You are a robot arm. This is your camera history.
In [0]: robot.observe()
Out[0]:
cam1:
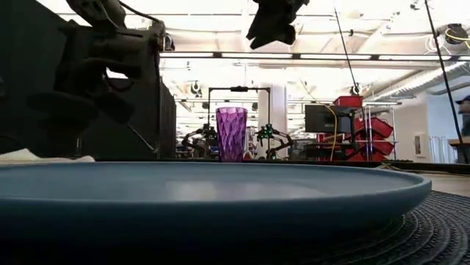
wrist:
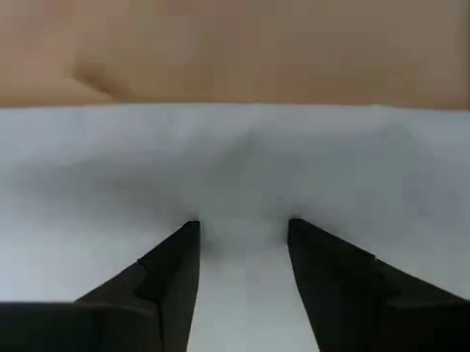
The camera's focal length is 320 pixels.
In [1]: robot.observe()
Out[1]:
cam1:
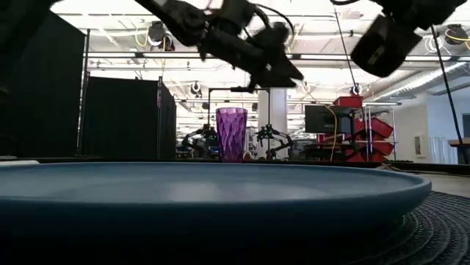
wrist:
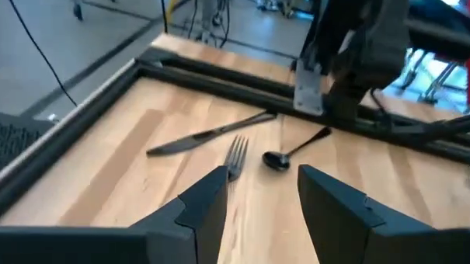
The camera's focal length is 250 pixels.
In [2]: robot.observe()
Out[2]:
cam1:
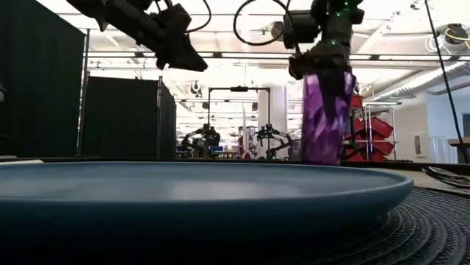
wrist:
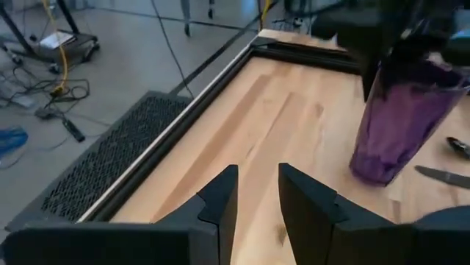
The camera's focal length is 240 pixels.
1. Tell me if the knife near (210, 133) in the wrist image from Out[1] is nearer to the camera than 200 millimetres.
no
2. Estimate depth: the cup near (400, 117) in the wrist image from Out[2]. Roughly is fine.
261 millimetres
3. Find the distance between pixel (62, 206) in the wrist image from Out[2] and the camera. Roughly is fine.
592 millimetres
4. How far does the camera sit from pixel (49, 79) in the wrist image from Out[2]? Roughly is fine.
2142 millimetres
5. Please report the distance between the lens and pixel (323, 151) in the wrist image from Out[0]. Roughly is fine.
101 millimetres
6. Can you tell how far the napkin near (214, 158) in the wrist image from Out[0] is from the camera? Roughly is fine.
101 millimetres
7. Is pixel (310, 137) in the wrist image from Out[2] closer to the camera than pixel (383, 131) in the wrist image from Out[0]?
no
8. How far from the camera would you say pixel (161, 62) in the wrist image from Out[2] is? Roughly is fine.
2316 millimetres
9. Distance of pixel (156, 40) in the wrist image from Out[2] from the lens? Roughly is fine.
2674 millimetres
